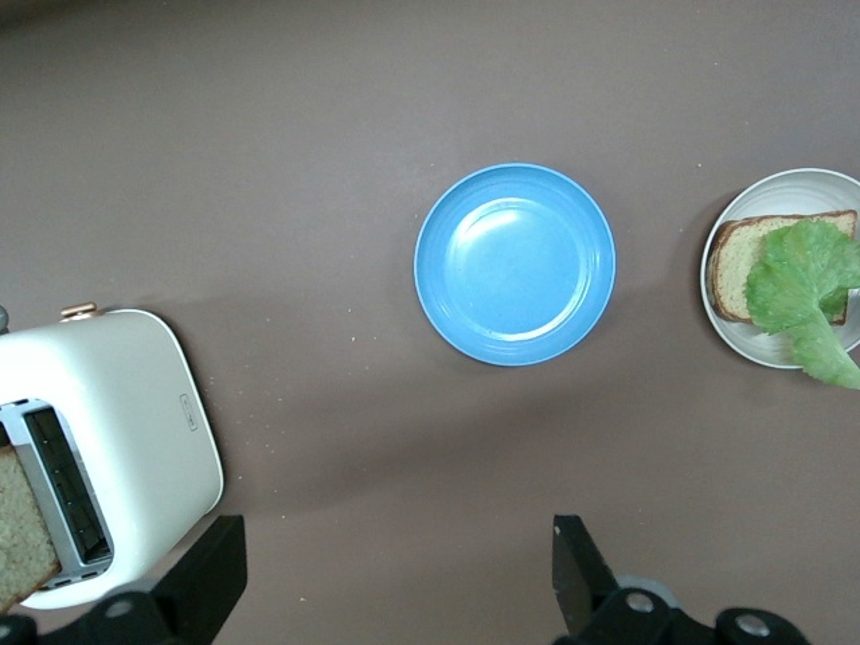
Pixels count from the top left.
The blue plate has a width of 0.197 m.
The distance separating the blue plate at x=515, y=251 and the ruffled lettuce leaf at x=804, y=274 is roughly 0.270 m.
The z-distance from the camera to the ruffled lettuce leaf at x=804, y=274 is 0.484 m.
